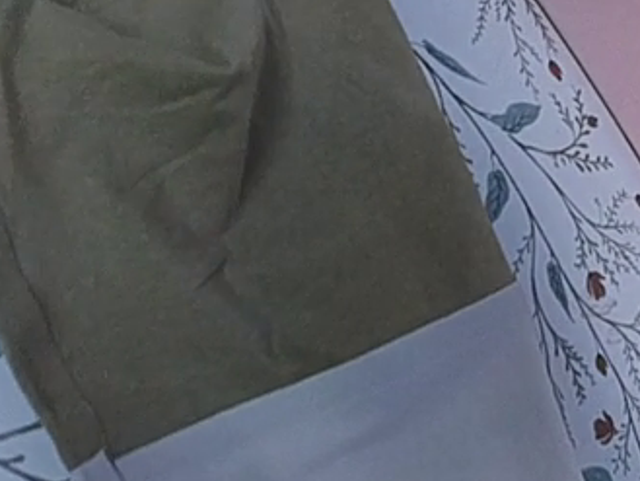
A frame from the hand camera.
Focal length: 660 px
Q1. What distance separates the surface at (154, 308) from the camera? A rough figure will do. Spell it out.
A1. Seventeen centimetres

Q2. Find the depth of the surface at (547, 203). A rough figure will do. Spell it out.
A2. Twenty-four centimetres

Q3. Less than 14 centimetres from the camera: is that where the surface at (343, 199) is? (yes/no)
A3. No

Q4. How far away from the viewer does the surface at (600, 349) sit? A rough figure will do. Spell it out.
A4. Twenty-three centimetres

